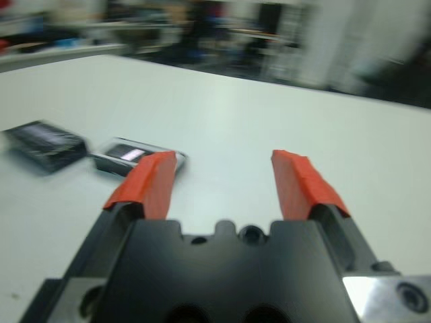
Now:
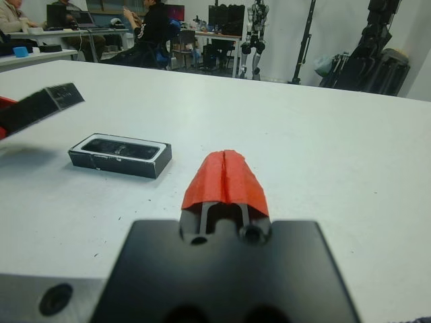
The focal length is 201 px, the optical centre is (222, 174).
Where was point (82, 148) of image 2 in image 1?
[104, 153]
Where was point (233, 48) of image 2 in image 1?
[268, 46]
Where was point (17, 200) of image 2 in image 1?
[38, 200]
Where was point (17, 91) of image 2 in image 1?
[53, 85]
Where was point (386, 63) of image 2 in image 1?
out of view
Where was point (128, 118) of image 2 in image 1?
[151, 120]
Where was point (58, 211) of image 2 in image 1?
[72, 215]
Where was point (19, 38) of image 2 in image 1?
[62, 29]
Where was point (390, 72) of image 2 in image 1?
out of view
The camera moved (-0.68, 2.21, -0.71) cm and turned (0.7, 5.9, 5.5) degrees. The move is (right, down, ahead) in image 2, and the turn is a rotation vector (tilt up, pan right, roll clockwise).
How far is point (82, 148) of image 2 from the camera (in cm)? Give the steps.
In image 1: (104, 153)
Lens distortion: small
With the camera's turn undone = (104, 153) rotated by (-0.7, -5.9, -5.5) degrees = (73, 167)
Shift in y = 167 - 148 = 19 px
Pixels from centre = 167 - 174 = -7 px
Depth = (focal length * move down - pixels from centre * move ahead) / shift = (201 * 2.21 - (-7) * (-0.71)) / 19 = (444.21 - 4.97) / 19 = 439.24 / 19 = 23.1 cm
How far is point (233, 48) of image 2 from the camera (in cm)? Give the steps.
In image 1: (268, 46)
Lens distortion: small
With the camera's turn undone = (268, 46) rotated by (-0.7, -5.9, -5.5) degrees = (234, 49)
Shift in x = 234 - 233 = 1 px, too small to triangulate
Estimated depth ~ 322.4 cm
